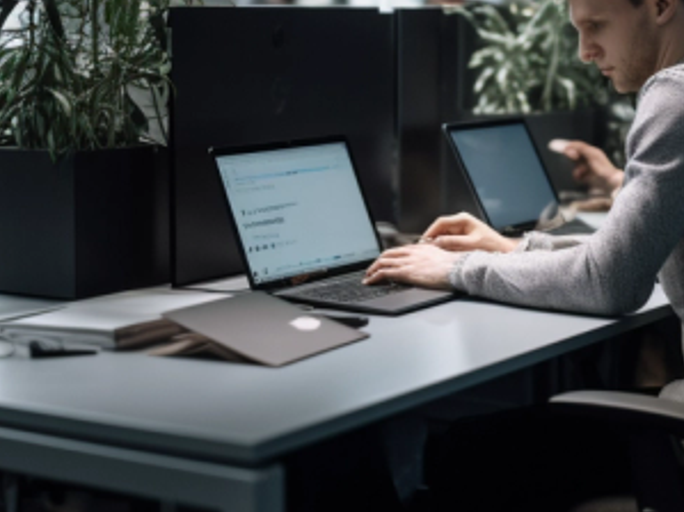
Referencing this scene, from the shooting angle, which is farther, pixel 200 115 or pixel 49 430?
pixel 200 115

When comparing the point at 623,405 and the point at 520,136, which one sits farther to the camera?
the point at 520,136

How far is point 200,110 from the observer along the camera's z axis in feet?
7.48

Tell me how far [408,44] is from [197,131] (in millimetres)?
713

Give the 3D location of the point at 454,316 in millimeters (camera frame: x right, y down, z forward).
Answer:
(156, 84, 2073)

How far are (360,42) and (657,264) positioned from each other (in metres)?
0.95

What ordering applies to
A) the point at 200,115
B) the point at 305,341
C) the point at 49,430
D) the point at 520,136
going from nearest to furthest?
the point at 49,430
the point at 305,341
the point at 200,115
the point at 520,136

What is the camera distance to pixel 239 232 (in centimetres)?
220

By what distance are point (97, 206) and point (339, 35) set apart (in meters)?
0.65

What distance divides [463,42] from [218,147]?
3.51ft

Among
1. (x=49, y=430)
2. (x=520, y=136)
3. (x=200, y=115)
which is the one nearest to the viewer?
(x=49, y=430)

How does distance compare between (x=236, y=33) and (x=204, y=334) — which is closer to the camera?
(x=204, y=334)

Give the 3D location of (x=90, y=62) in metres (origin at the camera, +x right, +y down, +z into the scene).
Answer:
(-0.39, -0.30, 2.23)

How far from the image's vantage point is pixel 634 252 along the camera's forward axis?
1915 mm

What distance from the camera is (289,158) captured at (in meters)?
2.35

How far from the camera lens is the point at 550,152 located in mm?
3478

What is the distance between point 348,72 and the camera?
266cm

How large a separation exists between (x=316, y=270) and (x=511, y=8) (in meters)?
1.65

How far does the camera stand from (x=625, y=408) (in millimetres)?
1673

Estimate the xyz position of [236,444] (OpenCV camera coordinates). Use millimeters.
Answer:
(-100, 179, 1414)

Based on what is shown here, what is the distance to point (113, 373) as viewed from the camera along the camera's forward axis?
5.61 feet

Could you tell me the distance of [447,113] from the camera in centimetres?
302

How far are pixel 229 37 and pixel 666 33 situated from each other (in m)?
0.69
